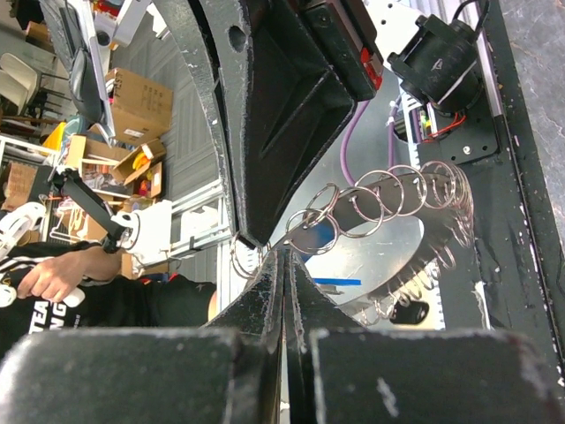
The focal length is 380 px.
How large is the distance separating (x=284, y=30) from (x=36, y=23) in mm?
6232

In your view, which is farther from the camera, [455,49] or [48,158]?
[48,158]

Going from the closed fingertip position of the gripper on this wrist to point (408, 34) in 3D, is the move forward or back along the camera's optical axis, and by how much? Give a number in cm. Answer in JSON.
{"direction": "forward", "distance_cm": 26.5}

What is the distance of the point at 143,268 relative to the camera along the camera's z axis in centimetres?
99.0

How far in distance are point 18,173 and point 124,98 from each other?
1180 millimetres

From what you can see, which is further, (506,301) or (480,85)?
(480,85)

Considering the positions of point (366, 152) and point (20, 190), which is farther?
point (20, 190)

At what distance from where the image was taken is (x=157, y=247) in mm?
938

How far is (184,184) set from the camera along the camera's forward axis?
2.616m

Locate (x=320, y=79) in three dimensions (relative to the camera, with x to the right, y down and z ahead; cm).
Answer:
(1.7, -5.7, 16.4)

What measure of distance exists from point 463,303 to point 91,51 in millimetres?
575

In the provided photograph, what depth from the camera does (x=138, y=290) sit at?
3.503 ft

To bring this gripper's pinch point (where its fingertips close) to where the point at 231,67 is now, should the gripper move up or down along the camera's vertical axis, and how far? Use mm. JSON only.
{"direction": "up", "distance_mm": 72}

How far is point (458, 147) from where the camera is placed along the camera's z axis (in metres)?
0.503

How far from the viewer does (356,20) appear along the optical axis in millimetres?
155

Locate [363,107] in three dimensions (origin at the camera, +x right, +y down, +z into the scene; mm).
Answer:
(135, -175, 634)

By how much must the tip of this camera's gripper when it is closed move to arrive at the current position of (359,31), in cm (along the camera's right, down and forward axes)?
(3.2, -9.4, 0.9)

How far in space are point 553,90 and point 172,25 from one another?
1.551 ft

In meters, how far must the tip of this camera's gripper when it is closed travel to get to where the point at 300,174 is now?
0.041

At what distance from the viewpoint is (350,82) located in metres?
0.170

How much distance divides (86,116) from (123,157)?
2.689 meters

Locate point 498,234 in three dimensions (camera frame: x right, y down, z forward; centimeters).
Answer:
(26.1, 2.7, 45.3)

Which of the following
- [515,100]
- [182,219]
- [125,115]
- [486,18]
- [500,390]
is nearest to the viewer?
[500,390]

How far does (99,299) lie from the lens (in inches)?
38.13

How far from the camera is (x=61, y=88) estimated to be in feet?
16.629

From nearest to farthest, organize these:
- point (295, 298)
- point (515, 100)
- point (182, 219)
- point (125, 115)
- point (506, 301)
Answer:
point (295, 298) → point (506, 301) → point (515, 100) → point (182, 219) → point (125, 115)

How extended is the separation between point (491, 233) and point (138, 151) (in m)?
2.806
